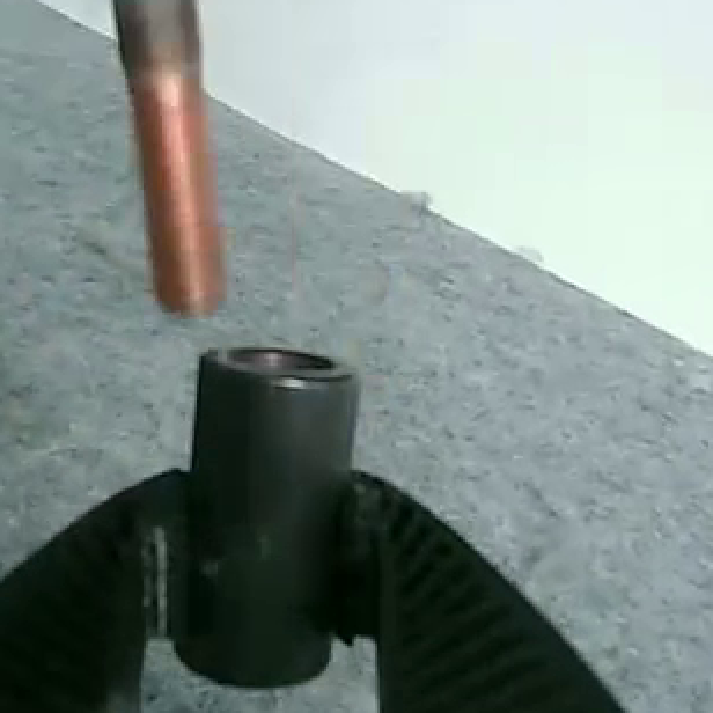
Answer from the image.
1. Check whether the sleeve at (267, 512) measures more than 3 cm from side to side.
No
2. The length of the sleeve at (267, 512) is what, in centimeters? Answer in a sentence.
End to end, the sleeve at (267, 512) spans about 3.9 cm.
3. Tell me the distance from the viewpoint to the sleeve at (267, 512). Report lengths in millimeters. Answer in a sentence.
From where the picture was taken, the sleeve at (267, 512) is about 118 mm away.
